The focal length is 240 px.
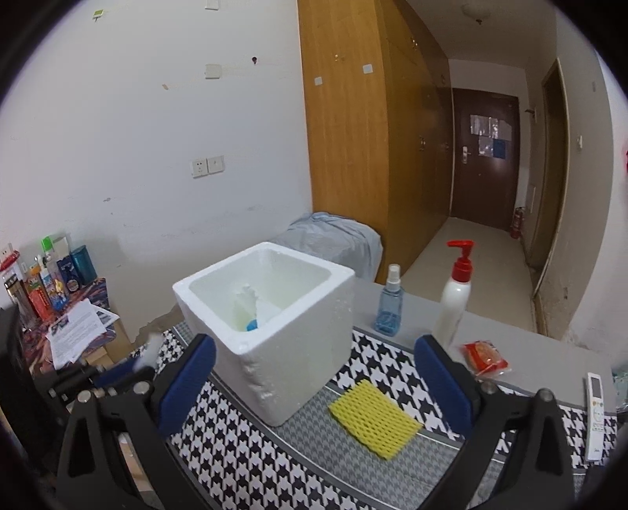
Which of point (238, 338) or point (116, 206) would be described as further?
point (116, 206)

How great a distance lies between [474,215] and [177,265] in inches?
146.33

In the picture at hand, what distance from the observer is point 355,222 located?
1.501 meters

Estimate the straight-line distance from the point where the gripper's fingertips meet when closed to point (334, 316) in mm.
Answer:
151

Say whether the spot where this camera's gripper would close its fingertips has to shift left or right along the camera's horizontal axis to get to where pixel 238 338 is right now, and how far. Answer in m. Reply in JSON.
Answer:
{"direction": "left", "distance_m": 0.069}

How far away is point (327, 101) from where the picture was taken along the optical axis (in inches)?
49.46

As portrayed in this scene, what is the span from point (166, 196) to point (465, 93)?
3791 millimetres

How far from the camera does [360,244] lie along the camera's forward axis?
135.1cm

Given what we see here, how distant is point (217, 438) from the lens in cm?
24.3

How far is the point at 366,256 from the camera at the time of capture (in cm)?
138.5

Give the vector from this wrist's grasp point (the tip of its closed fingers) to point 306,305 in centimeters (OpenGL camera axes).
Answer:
(-0.9, -0.1, -10.9)

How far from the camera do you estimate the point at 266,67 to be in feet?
3.420

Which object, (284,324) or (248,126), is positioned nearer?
(284,324)

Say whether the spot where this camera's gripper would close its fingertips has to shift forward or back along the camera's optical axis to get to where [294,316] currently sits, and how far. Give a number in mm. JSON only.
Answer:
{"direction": "forward", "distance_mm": 97}

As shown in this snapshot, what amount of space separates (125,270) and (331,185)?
1325 millimetres

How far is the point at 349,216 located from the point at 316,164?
425 mm

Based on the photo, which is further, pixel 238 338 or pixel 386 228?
pixel 386 228

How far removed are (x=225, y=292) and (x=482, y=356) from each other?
0.416 m

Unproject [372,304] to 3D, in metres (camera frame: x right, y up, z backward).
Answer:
(0.119, -0.077, -0.483)

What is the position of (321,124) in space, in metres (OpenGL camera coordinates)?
(0.045, 0.932, -1.371)

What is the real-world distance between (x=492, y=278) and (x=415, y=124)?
1492mm

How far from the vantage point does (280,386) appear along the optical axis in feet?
0.776

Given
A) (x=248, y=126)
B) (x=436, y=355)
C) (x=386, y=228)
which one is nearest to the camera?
(x=436, y=355)

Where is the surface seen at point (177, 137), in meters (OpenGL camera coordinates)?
(-0.635, 0.599, -0.864)

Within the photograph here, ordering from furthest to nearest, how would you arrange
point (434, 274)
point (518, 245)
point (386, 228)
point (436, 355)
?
point (518, 245) > point (434, 274) > point (386, 228) > point (436, 355)

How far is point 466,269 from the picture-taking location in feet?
0.870

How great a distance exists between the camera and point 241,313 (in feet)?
1.188
